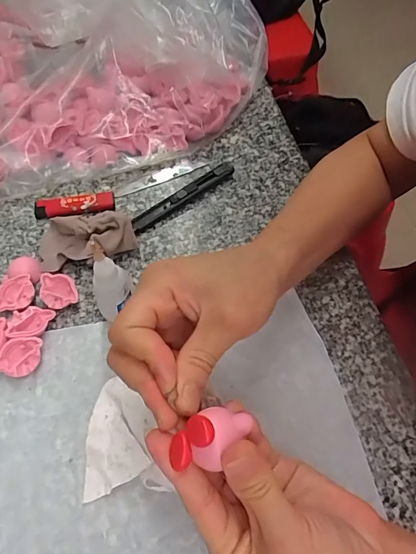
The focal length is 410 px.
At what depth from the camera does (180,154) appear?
44.1 cm

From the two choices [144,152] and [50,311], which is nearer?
[50,311]

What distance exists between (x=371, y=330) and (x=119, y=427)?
21.1 centimetres

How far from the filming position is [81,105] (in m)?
0.46

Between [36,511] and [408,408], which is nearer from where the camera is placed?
[36,511]

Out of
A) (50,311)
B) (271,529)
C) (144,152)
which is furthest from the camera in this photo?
(144,152)

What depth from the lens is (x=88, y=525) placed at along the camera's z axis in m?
0.27

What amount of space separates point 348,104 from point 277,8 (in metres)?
0.45

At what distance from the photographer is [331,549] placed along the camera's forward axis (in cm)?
19.0

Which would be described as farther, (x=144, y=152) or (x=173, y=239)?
(x=144, y=152)

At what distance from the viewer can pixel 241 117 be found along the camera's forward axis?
472 mm

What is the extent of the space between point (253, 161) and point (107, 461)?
318 mm

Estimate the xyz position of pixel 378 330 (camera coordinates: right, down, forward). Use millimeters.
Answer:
(139, 44, 338)

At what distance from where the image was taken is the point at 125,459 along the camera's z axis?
0.28m

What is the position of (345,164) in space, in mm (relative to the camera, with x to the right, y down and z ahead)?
(117, -95, 351)

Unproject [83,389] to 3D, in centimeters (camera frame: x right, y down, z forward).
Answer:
(-9.5, 8.5, 31.5)

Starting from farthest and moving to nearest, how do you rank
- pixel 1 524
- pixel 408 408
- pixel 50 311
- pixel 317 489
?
pixel 50 311 → pixel 408 408 → pixel 1 524 → pixel 317 489

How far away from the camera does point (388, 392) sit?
0.31 meters

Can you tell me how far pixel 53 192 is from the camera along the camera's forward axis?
0.42 meters

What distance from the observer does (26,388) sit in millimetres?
315

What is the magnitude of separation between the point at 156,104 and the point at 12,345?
28.6 centimetres

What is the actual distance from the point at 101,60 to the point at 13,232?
220 millimetres

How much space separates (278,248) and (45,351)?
0.20m
